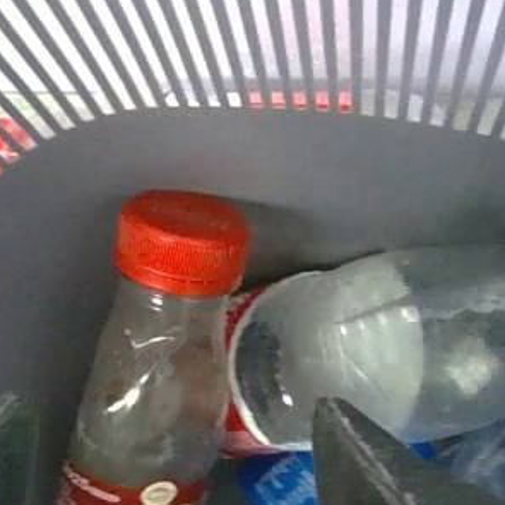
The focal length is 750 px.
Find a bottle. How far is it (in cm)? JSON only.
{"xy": [151, 408], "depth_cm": 23.2}
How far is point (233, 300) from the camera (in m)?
0.28
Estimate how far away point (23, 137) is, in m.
0.19
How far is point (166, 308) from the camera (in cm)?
23.0
